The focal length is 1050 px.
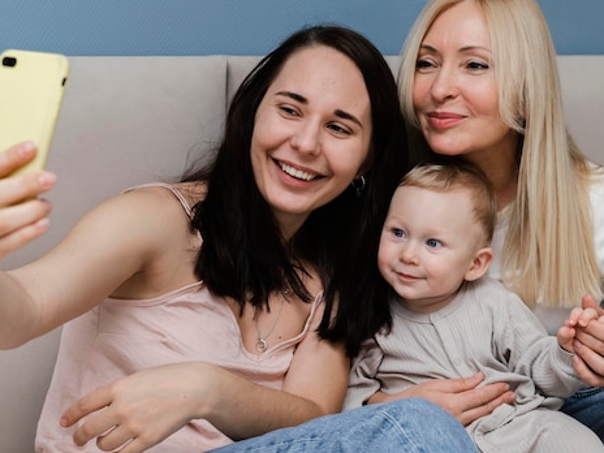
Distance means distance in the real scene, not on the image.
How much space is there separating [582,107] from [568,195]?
1.57 ft

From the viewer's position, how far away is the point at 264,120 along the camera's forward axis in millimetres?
1458

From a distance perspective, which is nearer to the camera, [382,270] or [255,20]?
[382,270]

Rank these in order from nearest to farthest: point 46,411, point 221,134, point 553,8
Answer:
point 46,411
point 221,134
point 553,8

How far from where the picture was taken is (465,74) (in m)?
1.55

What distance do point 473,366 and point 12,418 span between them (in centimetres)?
69

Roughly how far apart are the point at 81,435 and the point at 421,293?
0.57m

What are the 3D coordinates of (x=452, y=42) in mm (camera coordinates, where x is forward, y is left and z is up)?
(1559, -224, 275)

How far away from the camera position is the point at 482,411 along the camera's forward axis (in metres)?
1.47

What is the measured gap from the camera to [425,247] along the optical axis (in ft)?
4.98

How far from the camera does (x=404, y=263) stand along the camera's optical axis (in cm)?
152

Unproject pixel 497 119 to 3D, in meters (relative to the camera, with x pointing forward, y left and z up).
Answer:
(1.54, -0.29, 0.16)

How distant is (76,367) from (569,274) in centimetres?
72

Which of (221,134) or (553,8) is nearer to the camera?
(221,134)

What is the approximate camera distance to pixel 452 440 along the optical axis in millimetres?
1185

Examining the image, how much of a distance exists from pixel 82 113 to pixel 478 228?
2.03ft

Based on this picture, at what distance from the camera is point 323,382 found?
150 centimetres

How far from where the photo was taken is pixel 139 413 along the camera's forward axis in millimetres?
1149

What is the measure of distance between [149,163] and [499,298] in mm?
578

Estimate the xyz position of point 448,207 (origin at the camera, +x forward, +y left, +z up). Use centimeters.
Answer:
(151, -21, 3)

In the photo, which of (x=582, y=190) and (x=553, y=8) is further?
(x=553, y=8)

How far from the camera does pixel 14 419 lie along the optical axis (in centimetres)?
157

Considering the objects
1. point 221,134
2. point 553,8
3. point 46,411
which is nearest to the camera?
point 46,411
